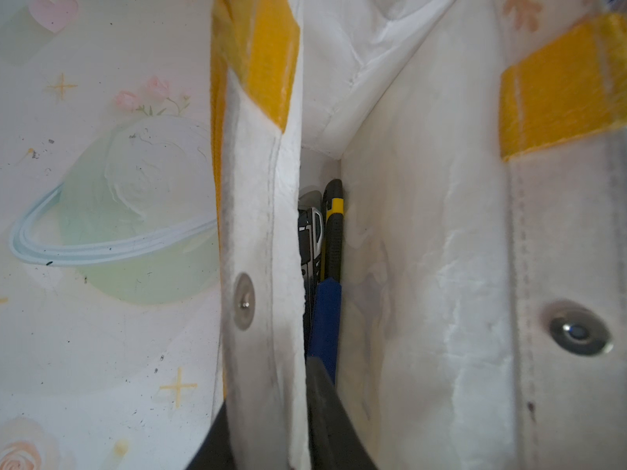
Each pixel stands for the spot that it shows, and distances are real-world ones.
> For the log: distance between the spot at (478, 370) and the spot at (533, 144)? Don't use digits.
Three inches.
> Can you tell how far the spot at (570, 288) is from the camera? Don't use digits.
Four inches.
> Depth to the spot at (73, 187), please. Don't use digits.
Nine inches.
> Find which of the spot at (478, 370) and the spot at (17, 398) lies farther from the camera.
The spot at (17, 398).
